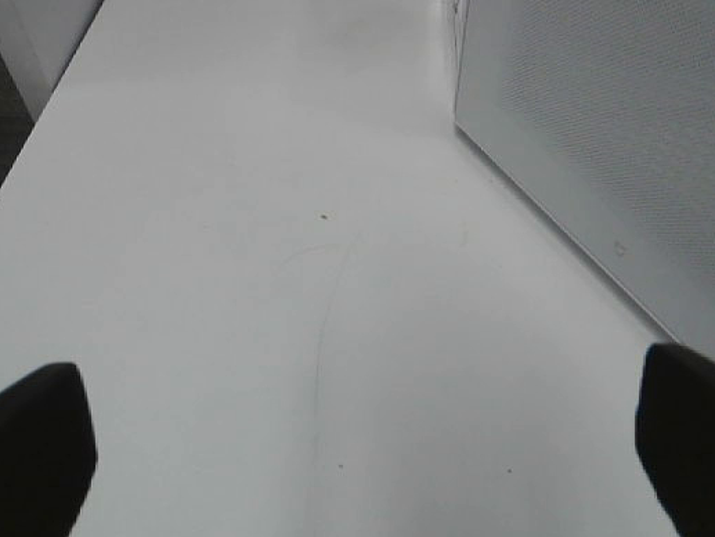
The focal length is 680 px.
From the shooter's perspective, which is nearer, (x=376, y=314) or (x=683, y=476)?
(x=683, y=476)

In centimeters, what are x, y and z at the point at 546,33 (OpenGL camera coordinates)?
(11.3, 14.0, -40.5)

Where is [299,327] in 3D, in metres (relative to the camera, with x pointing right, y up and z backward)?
(-0.037, -0.037, -0.437)

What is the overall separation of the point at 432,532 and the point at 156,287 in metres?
0.235

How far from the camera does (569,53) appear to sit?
394mm

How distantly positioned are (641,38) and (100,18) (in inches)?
20.57

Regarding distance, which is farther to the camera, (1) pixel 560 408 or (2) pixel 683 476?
(1) pixel 560 408

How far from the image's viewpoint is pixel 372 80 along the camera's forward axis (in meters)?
0.597

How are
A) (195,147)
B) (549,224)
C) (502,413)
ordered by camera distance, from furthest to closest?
(195,147) → (549,224) → (502,413)

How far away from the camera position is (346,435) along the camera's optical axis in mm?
391

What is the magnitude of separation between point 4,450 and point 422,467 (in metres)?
0.306

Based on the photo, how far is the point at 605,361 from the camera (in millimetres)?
417

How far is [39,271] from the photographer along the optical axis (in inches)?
18.46

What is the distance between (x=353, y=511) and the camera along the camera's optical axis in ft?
1.196

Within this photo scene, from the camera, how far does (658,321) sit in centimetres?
42.1

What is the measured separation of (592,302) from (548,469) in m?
0.121

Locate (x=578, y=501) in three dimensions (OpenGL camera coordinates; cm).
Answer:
(11.7, -12.3, -36.5)

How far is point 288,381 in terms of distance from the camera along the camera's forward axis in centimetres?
41.3

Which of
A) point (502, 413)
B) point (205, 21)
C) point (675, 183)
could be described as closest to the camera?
point (675, 183)

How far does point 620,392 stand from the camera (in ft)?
1.325

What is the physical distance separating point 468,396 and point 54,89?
0.448 metres

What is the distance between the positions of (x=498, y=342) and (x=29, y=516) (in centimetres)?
35.1

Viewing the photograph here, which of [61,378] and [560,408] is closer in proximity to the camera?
[61,378]
